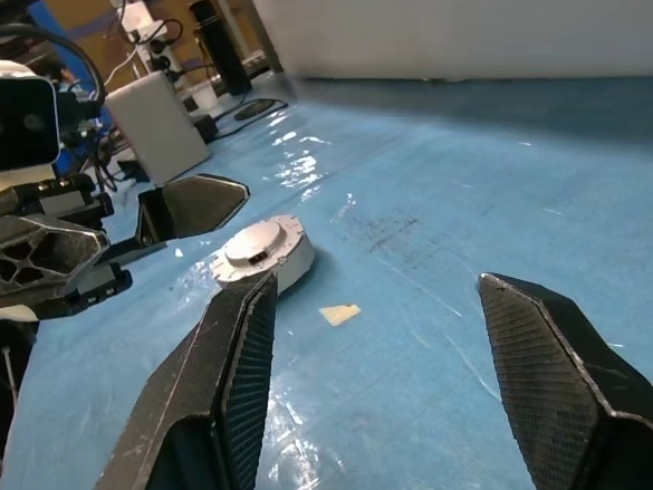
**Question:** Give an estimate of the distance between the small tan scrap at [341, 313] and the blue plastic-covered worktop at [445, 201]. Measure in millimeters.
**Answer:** around 142 mm

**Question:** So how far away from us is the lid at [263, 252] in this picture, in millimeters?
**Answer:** around 337 mm

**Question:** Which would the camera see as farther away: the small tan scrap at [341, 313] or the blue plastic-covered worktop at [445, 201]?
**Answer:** the blue plastic-covered worktop

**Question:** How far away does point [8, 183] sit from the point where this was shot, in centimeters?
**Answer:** around 19.4 cm

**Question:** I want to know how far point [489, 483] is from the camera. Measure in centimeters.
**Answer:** around 18.8 cm

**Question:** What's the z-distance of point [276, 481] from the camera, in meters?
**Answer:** around 0.232 m

